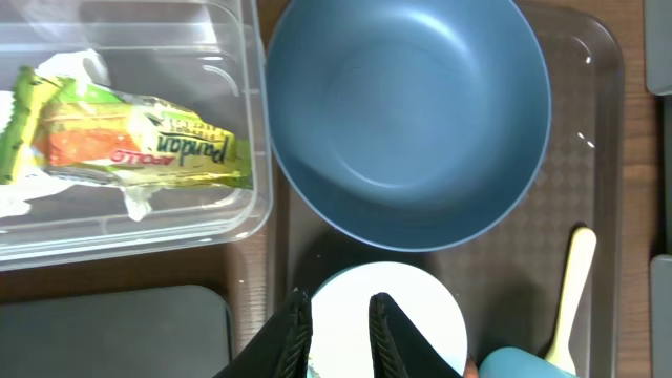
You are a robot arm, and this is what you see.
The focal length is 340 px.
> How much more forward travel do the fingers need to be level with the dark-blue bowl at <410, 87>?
around 8.4 in
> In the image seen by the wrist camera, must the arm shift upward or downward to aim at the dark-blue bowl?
up
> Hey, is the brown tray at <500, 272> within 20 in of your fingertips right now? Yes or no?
yes
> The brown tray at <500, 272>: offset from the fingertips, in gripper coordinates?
right by 5.4 in; down by 4.7 in; forward by 6.2 in
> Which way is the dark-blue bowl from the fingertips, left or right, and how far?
right by 2.3 in
